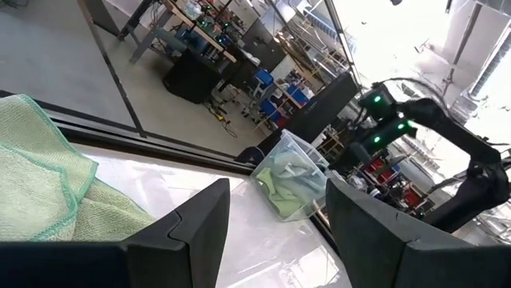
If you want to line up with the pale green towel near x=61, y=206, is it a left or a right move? Left
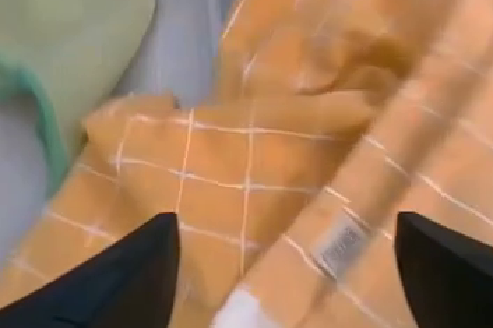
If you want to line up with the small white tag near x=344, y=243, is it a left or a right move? Right
